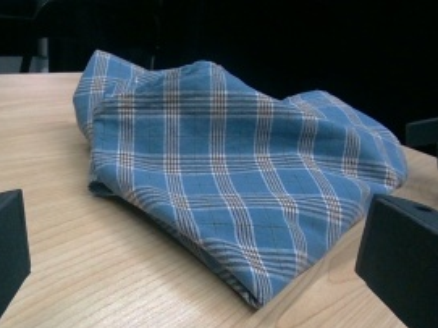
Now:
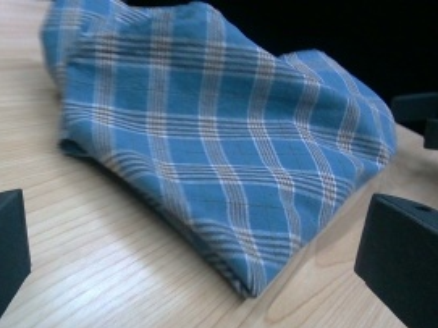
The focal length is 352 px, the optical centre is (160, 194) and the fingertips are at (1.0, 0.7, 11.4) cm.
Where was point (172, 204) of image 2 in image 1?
[184, 227]
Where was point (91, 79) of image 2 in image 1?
[115, 131]
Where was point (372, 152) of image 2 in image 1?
[379, 175]
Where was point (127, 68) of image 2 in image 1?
[144, 119]
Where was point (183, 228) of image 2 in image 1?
[196, 249]
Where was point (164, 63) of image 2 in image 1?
[175, 113]
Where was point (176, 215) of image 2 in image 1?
[188, 237]
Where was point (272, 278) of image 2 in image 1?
[279, 290]
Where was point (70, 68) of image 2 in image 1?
[97, 124]
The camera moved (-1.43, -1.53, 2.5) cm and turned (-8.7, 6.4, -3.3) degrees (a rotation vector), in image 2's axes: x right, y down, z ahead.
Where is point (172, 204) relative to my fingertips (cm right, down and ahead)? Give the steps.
Match in image 1: (184, 227)
Lens distortion: small
Corrected for the turn = (184, 227) rotated by (8.7, -6.4, 3.3) degrees = (144, 174)
Disparity in y = 174 - 204 = -30 px
Pixels from centre = 174 - 194 = -20 px
Depth = (focal length * move down - pixels from centre * move ahead) / disparity = (352 * (-1.53) - (-20) * 2.5) / (-30) = (-538.56 - (-50)) / (-30) = -488.56 / (-30) = 16.3 cm
Right of the camera = (x - centre x) * depth / focal length = (172 - 160) * 16.3 / 352 = 0.6 cm
Down from the camera = (y - centre y) * depth / focal length = (204 - 194) * 16.3 / 352 = 0.5 cm
Offset = (right, down, depth) - fingertips = (0.6, 0.5, 16.3) - (1.0, 0.7, 11.4) = (-0.4, -0.2, 4.9) cm
Between the fingers? no
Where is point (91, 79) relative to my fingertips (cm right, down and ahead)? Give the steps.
Match in image 1: (115, 131)
Lens distortion: small
Corrected for the turn = (115, 131) rotated by (8.7, -6.4, 3.3) degrees = (77, 68)
Disparity in x = 77 - 91 = -14 px
Pixels from centre = 77 - 160 = -83 px
Depth = (focal length * move right - pixels from centre * move ahead) / disparity = (352 * (-1.43) - (-83) * 2.5) / (-14) = (-503.36 - (-207.5)) / (-14) = -295.86 / (-14) = 21.1 cm
Right of the camera = (x - centre x) * depth / focal length = (91 - 160) * 21.1 / 352 = -4.1 cm
Down from the camera = (y - centre y) * depth / focal length = (79 - 194) * 21.1 / 352 = -6.9 cm
Offset = (right, down, depth) - fingertips = (-4.1, -6.9, 21.1) - (1.0, 0.7, 11.4) = (-5.1, -7.6, 9.7) cm
Between the fingers? no
